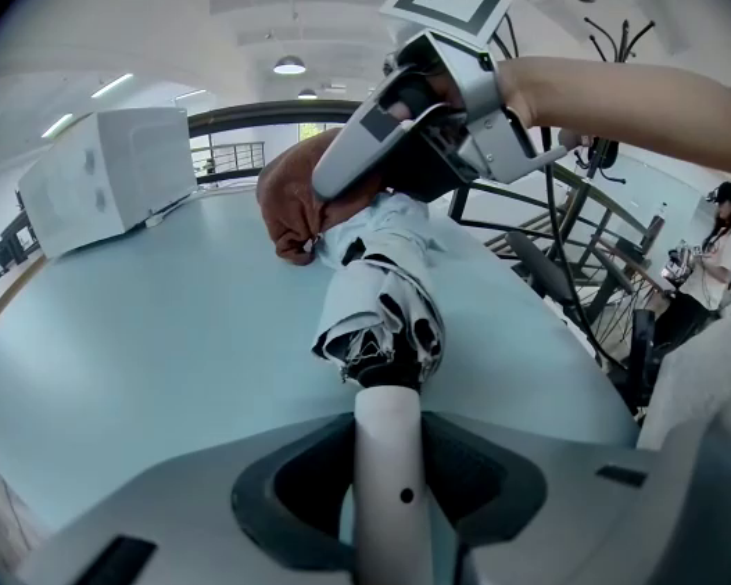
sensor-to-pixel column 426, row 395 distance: 0.119 metres
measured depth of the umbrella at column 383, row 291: 0.101 metres
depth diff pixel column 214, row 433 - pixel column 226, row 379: -0.029 metres
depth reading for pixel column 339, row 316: 0.100 metres
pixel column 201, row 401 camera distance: 0.107 metres
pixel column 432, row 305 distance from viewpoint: 0.105 metres
